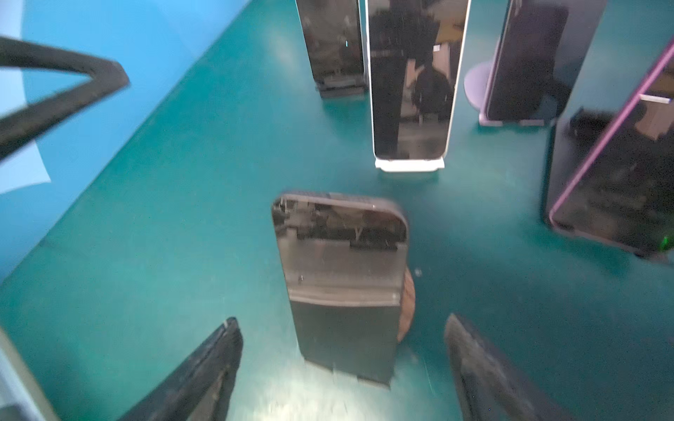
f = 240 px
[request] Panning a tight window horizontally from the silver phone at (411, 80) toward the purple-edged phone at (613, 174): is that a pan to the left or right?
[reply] right
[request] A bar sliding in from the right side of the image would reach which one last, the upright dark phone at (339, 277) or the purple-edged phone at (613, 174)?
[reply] the upright dark phone
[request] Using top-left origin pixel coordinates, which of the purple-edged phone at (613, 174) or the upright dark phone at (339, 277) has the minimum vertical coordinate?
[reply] the purple-edged phone
